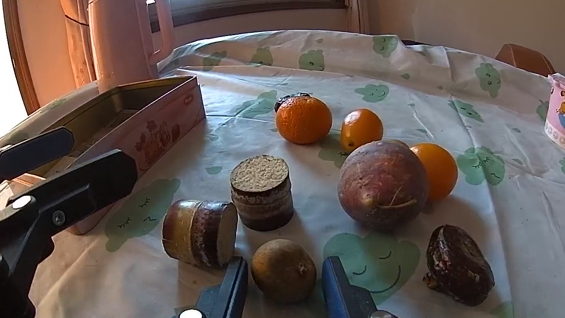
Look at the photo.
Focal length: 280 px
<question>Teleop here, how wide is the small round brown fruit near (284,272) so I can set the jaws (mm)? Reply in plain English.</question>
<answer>Close to 25 millimeters.</answer>
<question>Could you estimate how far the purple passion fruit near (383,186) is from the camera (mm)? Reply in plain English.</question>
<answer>Estimated at 122 millimeters.</answer>
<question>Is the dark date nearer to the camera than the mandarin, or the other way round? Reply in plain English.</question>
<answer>The dark date, it seems.</answer>
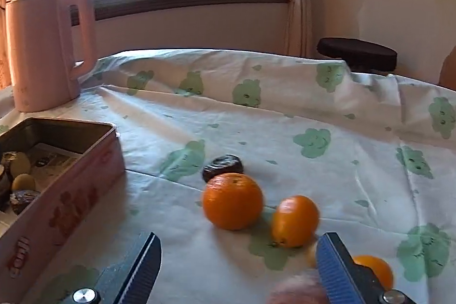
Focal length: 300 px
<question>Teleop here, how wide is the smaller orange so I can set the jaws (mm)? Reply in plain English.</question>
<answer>Close to 33 millimeters.</answer>
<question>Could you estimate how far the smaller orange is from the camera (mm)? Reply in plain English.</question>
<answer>Estimated at 199 millimeters.</answer>
